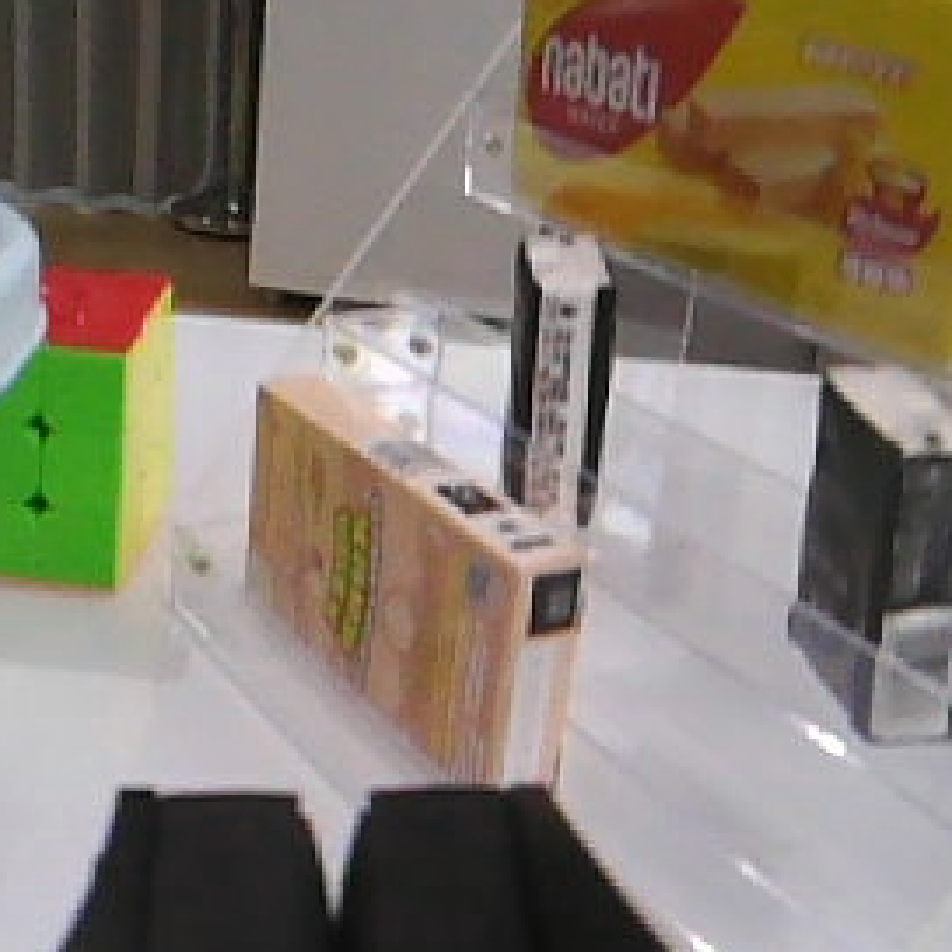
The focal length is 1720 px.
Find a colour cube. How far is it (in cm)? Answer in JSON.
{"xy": [54, 432], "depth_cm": 59.6}
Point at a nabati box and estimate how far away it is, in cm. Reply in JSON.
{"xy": [824, 131], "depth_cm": 46.9}
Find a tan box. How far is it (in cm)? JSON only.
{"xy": [414, 572], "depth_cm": 50.3}
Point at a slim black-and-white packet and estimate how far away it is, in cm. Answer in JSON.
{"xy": [558, 372], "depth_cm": 49.6}
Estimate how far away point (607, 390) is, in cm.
50.1
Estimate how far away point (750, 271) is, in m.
0.499
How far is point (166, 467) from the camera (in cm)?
67.5
